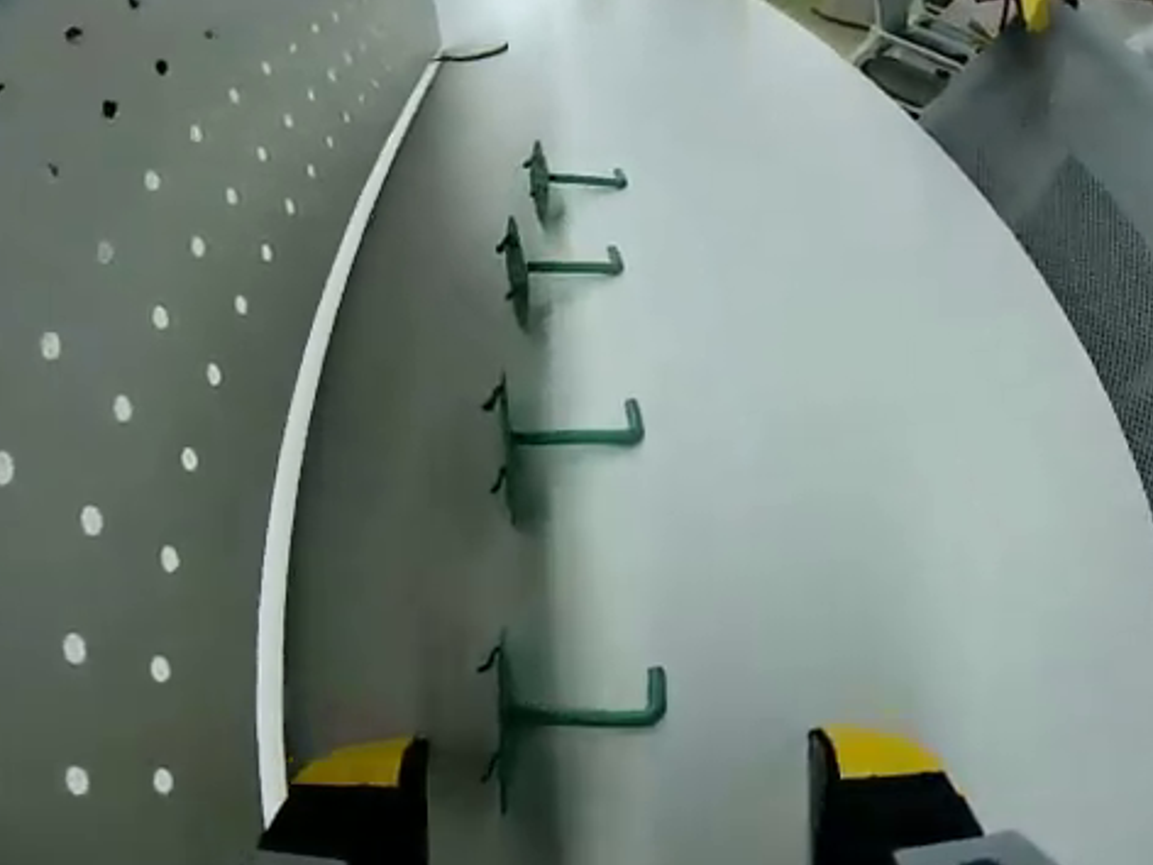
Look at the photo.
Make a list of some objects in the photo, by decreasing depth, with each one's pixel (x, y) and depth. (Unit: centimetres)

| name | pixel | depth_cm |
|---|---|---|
| green metal hook | [543, 177] | 19.3 |
| green metal hook | [509, 245] | 17.6 |
| green metal hook | [633, 433] | 15.1 |
| green metal hook | [516, 717] | 12.3 |

